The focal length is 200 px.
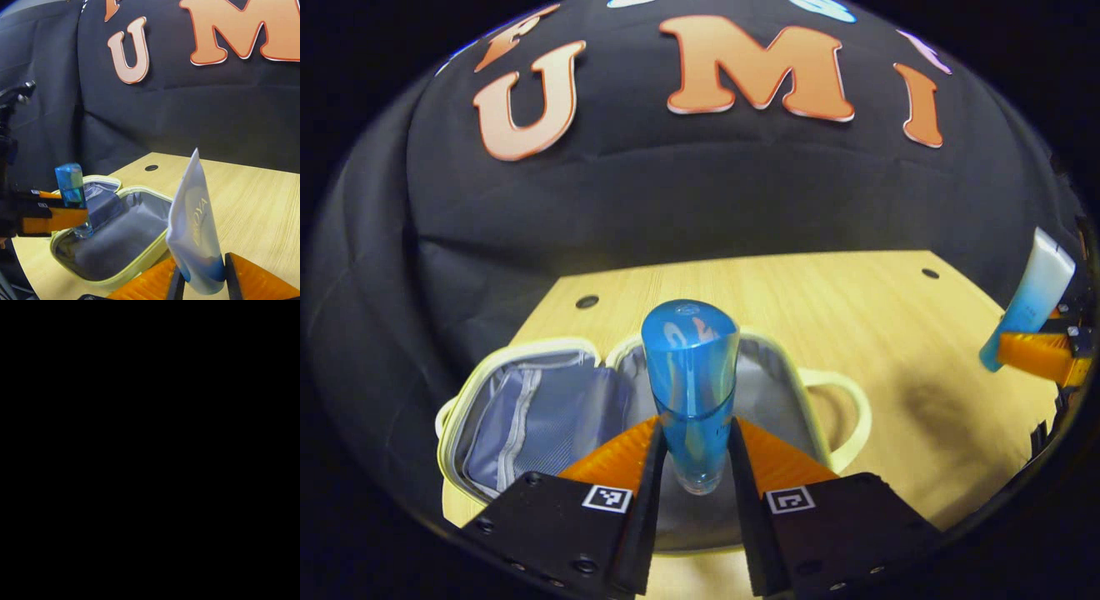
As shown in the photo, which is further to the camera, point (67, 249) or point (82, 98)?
point (82, 98)

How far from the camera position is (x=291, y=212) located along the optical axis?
33.2 cm

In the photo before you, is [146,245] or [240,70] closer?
[146,245]

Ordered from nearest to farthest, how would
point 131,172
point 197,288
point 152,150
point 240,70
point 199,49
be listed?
point 197,288, point 240,70, point 199,49, point 131,172, point 152,150

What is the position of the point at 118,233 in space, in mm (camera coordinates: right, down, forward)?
(-84, 217, 419)

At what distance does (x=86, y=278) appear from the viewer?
0.292m

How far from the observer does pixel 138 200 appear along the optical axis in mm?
501

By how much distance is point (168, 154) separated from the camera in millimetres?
843

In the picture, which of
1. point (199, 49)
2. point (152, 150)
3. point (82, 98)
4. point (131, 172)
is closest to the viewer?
point (199, 49)

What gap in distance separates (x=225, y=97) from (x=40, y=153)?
0.904 m

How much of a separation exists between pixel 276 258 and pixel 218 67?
552mm

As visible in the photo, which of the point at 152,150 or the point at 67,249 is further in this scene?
the point at 152,150

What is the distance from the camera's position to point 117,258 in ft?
1.136

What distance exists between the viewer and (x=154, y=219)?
44.9cm

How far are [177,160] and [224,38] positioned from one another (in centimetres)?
53.9

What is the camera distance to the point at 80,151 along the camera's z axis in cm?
112.6

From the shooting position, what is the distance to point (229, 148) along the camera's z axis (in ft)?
1.952

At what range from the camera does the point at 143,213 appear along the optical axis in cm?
48.0

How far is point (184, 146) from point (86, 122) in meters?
0.633

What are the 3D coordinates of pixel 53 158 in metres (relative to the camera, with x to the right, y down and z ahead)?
(-0.533, 0.034, 0.966)

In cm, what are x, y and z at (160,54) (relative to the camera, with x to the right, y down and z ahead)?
(1.2, -37.3, 60.0)

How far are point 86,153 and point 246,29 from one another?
1.060 metres

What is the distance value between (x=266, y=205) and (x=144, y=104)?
0.606m
